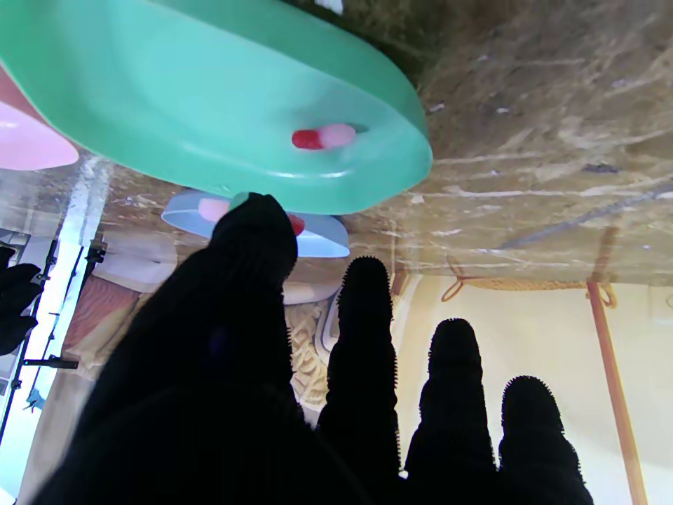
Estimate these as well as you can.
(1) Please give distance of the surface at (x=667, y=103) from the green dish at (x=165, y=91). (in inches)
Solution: 7.0
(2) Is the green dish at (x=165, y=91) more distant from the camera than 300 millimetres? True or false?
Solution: false
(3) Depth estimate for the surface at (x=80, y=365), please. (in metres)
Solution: 0.863
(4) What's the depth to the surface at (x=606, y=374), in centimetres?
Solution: 35.9
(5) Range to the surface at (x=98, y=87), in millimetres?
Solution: 142
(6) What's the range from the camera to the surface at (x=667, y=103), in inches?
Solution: 4.8
